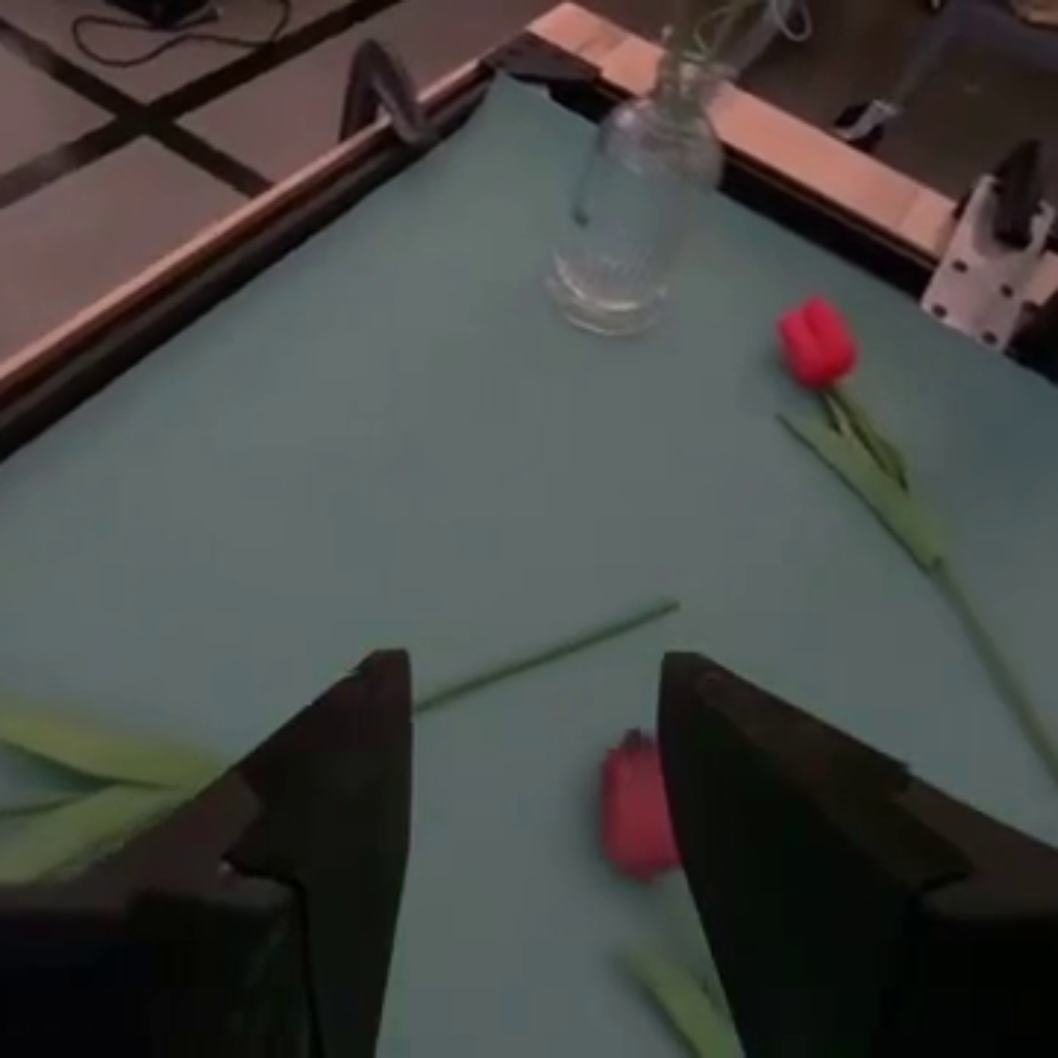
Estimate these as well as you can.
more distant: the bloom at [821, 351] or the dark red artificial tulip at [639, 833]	The bloom
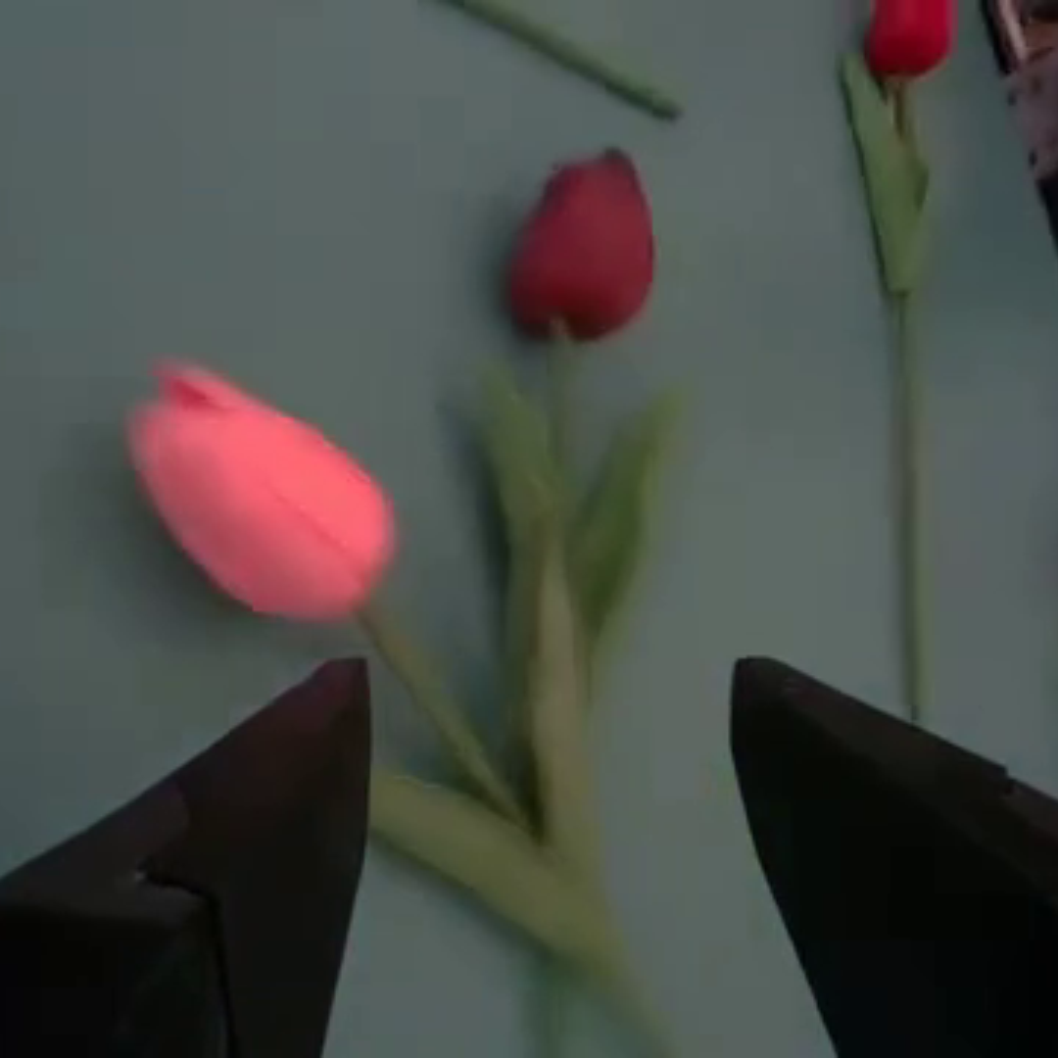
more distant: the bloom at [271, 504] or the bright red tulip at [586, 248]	The bright red tulip
